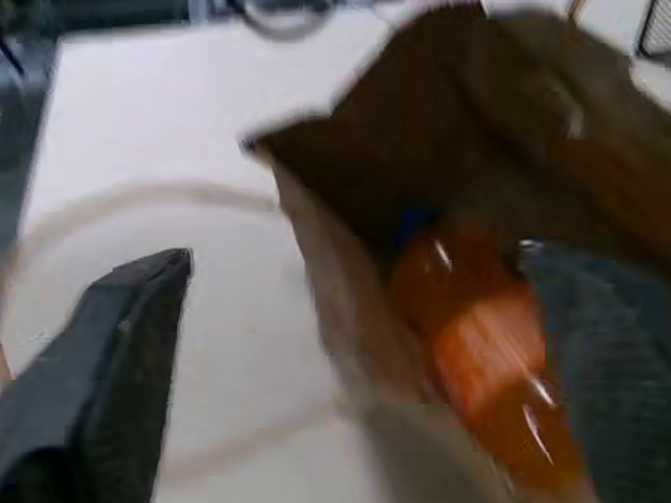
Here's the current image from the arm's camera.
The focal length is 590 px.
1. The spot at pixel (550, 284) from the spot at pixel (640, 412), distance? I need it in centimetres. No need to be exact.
2 cm.
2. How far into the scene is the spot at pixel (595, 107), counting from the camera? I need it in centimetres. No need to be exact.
23 cm.
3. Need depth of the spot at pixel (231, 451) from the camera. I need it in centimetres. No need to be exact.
24 cm.
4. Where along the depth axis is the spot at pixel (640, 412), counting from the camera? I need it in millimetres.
72 mm.
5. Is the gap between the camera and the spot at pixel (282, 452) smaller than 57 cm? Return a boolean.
True
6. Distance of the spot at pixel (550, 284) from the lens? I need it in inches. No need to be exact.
3 in.
